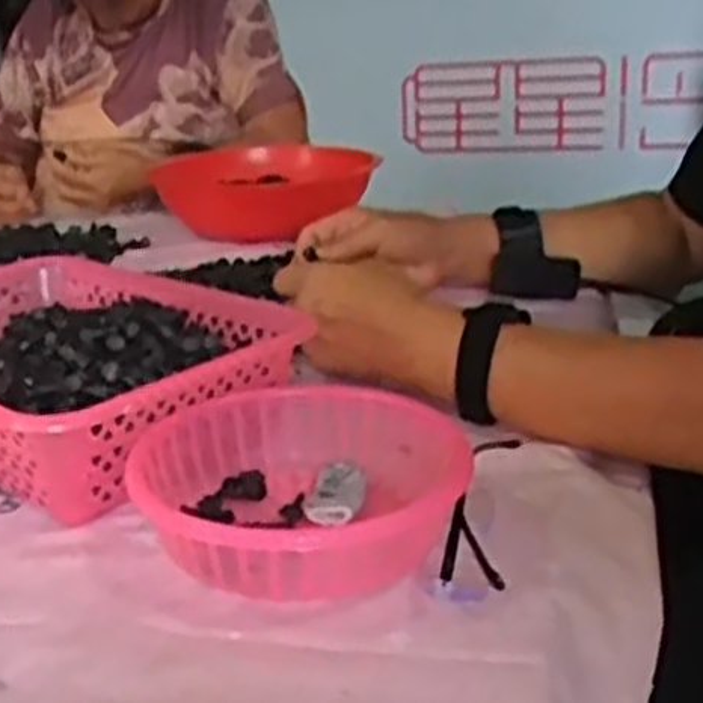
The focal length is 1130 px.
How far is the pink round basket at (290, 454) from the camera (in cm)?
59.5
